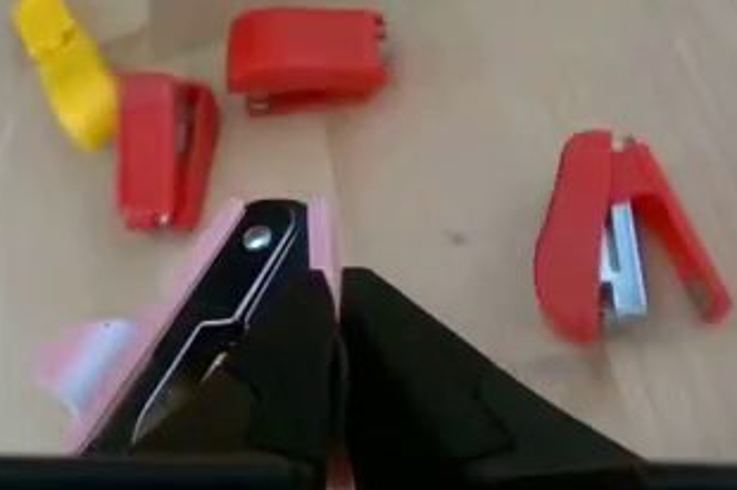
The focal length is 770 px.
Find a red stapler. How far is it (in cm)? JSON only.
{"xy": [612, 196], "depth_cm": 14.6}
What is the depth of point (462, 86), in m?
0.184
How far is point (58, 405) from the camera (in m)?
0.193
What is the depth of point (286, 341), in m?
0.080
